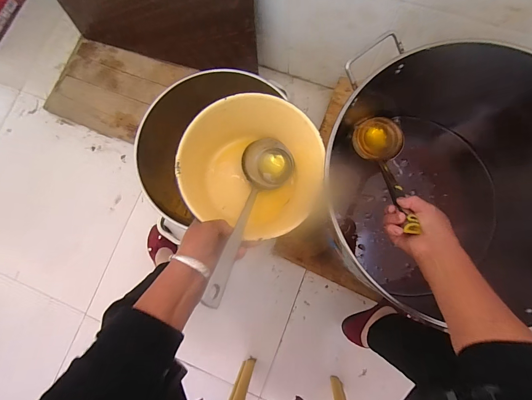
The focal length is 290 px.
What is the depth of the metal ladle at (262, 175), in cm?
44.0
